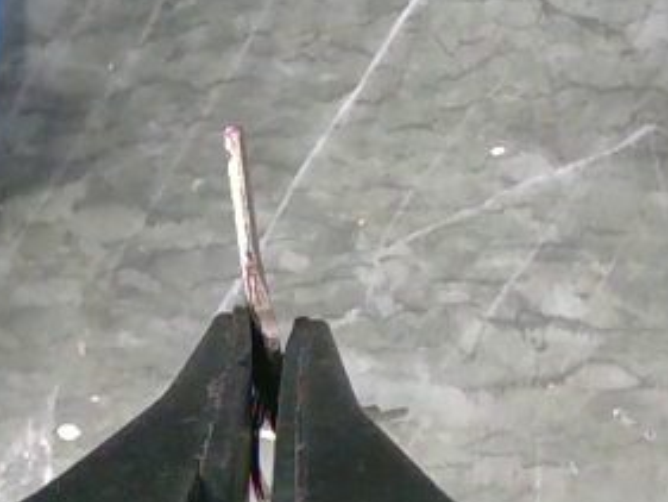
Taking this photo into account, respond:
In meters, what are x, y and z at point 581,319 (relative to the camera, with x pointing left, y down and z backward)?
(-0.075, 0.021, -0.315)

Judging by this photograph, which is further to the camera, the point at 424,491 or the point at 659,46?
the point at 659,46

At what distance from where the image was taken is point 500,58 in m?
0.32

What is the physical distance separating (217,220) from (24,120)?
3.18 inches

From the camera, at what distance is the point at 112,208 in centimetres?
35.2

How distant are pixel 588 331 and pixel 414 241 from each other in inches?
2.34

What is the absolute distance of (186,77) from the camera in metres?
0.35

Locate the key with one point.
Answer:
(246,251)

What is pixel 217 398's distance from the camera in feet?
0.35

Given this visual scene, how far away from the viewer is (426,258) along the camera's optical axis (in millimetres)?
326

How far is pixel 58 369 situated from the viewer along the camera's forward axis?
0.35 meters

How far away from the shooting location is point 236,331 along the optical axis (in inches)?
5.21

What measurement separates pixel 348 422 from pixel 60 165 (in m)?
0.28

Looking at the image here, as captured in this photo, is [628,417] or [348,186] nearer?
[628,417]

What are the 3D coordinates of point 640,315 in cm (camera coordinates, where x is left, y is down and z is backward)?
(-9.1, 1.9, -31.1)

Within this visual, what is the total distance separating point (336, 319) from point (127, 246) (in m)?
0.08

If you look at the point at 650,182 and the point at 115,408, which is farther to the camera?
the point at 115,408

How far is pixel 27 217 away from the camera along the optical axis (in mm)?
359
